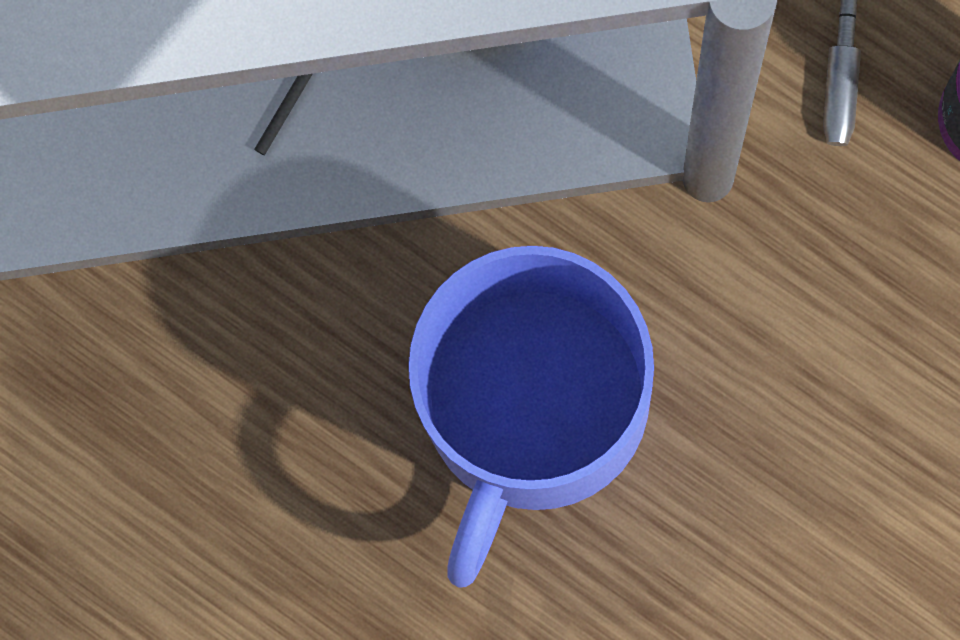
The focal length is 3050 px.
How far is it from the mug located at (529,386) over to the point at (137,247)? Tell me briefly.
=> Just about 15.8 centimetres.
The mug located at (529,386) is how far from the camera? Tell me briefly.
=> It's about 115.8 centimetres away.
Roughly how far is the point at (347,212) from the point at (381,366) in the actual scene? Tell me briefly.
=> Roughly 6.1 centimetres in a straight line.
